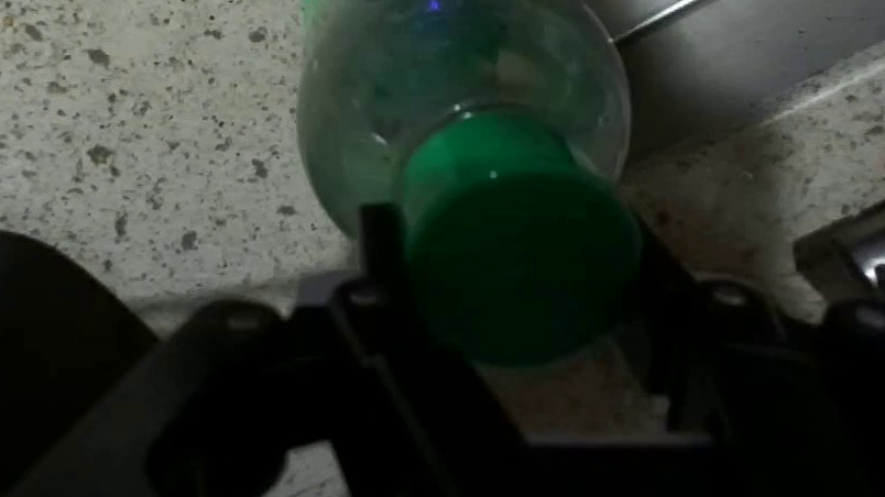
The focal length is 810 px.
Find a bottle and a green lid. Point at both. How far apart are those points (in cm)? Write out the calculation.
Bottle: at (465, 87), depth ≈ 17.1 cm
Green lid: at (523, 228), depth ≈ 13.7 cm
Gap across the image ≈ 2.8 cm
Depth gap = 17.1 - 13.7 = 3.4 cm
Total distance = √(gap across the image² + depth gap²) = √(2.8² + 3.4²) = 4.4 cm
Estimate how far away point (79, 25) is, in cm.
39.4
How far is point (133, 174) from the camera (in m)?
0.441
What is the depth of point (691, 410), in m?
0.116
